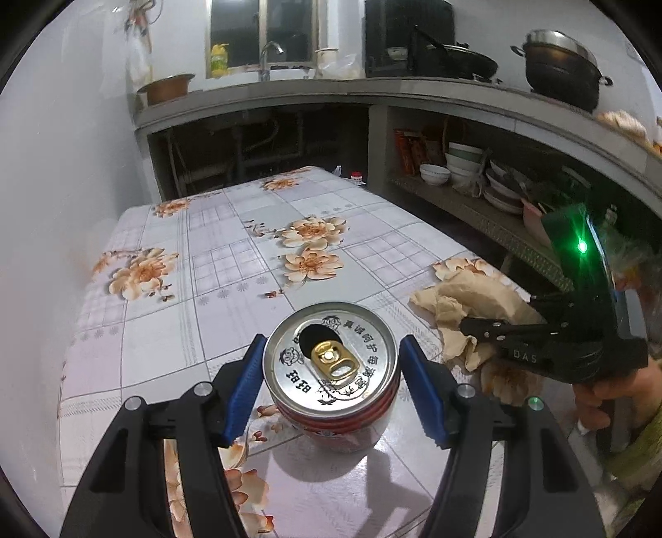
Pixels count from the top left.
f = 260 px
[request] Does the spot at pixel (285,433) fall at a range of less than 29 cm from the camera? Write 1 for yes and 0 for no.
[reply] 1
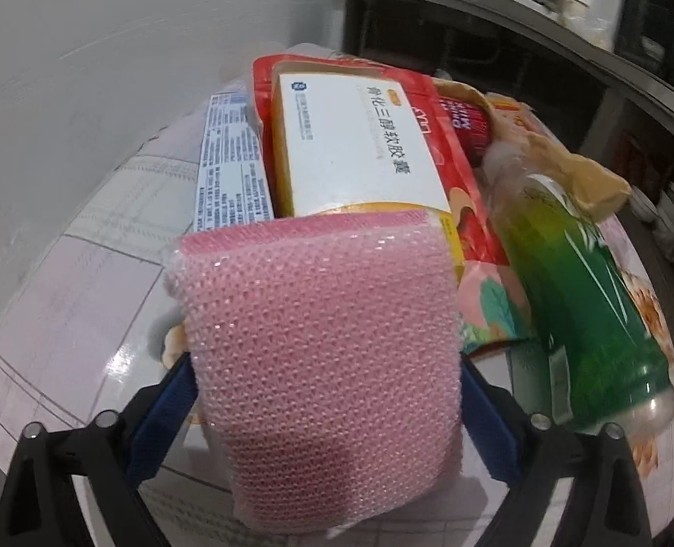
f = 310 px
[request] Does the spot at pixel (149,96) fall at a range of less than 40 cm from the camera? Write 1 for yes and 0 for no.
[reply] 1
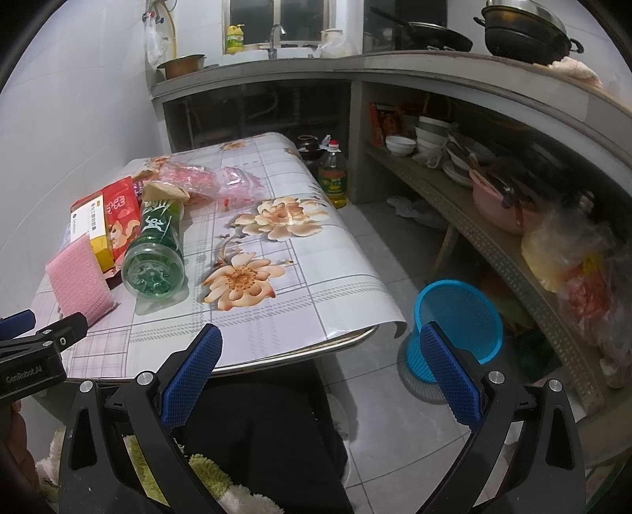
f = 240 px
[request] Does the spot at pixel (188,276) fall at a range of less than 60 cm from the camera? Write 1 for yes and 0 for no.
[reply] 1
